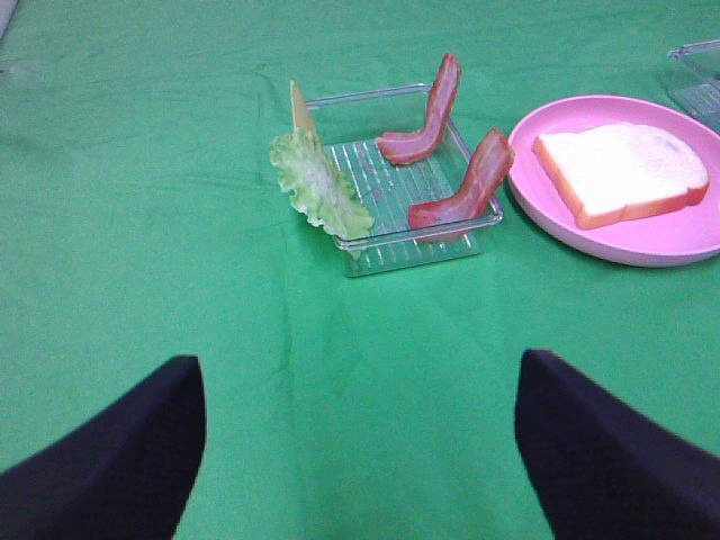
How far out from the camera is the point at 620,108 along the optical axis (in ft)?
1.828

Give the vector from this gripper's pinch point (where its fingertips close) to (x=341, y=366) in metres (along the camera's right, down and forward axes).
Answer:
(-0.012, 0.055, 0.278)

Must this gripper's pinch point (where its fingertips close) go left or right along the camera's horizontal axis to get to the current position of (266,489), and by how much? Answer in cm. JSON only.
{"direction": "left", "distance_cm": 5.6}

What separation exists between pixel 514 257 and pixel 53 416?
1.188ft

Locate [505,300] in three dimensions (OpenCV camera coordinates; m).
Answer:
(0.116, 0.044, 0.436)

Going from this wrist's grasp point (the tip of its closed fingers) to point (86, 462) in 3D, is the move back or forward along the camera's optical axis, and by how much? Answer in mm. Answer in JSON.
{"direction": "back", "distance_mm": 44}

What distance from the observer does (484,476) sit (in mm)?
349

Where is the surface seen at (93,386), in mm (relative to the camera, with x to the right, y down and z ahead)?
(-183, 98, 389)

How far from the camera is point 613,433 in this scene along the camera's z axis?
0.084 meters

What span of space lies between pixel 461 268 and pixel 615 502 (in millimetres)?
380

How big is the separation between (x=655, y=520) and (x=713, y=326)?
0.419m

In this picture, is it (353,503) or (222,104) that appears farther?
(222,104)

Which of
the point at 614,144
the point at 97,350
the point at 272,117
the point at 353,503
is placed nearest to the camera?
the point at 353,503

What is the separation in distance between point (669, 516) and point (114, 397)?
38.4cm

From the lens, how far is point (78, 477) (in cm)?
7.3

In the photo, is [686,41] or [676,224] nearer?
[676,224]

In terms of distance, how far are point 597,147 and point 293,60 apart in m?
0.361

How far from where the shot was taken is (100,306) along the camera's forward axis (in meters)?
0.433

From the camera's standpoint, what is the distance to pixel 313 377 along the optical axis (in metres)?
0.393

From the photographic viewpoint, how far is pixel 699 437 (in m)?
0.365

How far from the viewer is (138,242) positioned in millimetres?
477

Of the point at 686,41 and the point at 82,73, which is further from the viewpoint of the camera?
the point at 686,41

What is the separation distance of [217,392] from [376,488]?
126mm

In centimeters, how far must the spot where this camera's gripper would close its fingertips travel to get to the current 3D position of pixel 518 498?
27.0

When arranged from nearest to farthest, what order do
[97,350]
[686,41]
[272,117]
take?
1. [97,350]
2. [272,117]
3. [686,41]

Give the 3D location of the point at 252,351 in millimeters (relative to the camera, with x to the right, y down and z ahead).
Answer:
(-77, 78, 406)

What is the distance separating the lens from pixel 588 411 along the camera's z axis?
0.091 metres
